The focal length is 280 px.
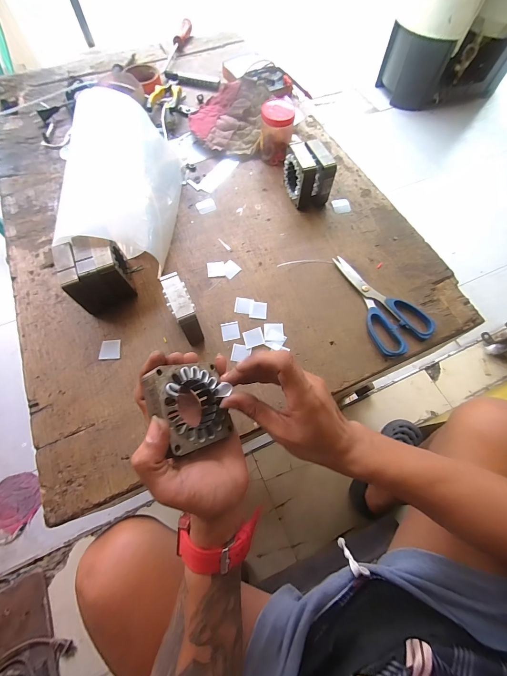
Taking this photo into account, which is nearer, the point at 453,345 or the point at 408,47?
the point at 453,345

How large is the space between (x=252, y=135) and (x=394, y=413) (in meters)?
0.82

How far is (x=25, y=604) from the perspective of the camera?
0.68 meters

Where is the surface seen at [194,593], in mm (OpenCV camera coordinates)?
(-51, 222, 241)

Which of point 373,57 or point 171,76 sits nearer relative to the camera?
point 171,76

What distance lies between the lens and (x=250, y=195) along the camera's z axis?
508mm

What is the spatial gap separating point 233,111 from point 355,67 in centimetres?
203.7

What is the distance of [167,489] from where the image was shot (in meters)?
0.20

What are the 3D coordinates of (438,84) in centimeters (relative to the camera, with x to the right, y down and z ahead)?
(109.8, -150.9, 164.8)

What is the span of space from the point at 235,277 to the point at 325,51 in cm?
247.2

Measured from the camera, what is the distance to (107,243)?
0.37m

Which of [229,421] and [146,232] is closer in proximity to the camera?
[229,421]

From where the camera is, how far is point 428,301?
42.5 cm

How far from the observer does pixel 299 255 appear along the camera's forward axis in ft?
1.49

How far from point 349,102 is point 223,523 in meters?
2.53

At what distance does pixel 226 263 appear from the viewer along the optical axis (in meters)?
0.45

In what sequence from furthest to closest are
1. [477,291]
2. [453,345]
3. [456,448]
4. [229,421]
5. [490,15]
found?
[490,15], [477,291], [453,345], [456,448], [229,421]

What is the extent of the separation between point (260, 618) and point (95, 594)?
0.21 m

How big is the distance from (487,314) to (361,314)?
4.124 feet

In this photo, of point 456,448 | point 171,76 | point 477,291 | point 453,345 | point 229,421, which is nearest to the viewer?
point 229,421

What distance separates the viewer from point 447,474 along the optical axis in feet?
0.90

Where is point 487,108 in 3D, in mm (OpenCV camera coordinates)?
(1514, -1483, 1795)

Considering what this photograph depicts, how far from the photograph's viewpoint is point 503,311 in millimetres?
1241
